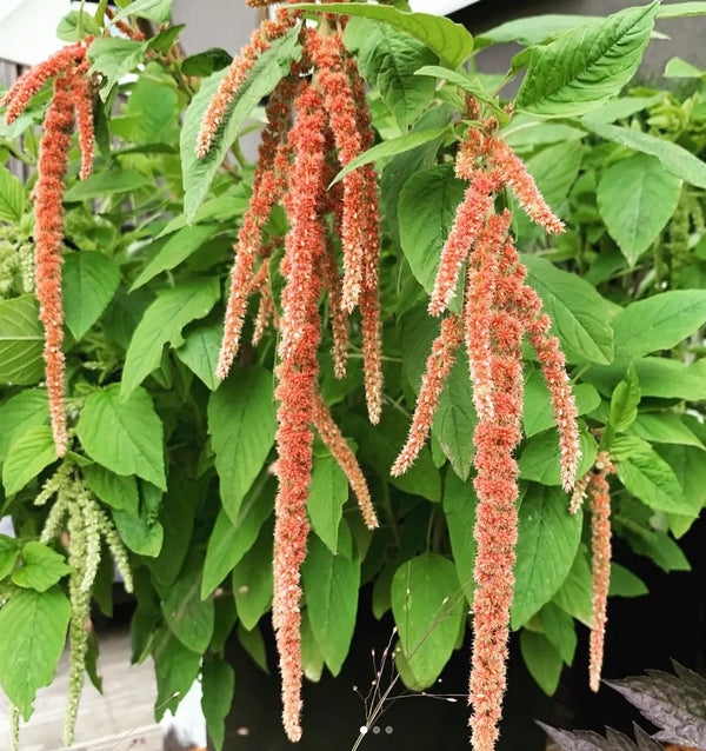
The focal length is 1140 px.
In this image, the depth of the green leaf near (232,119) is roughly 24.4 inches.
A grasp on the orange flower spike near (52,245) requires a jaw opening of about 0.5 inches.
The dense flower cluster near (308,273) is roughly 3.0 inches across.
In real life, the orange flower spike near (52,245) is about 9.6 inches long.
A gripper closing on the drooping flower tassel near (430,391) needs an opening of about 0.4 inches.
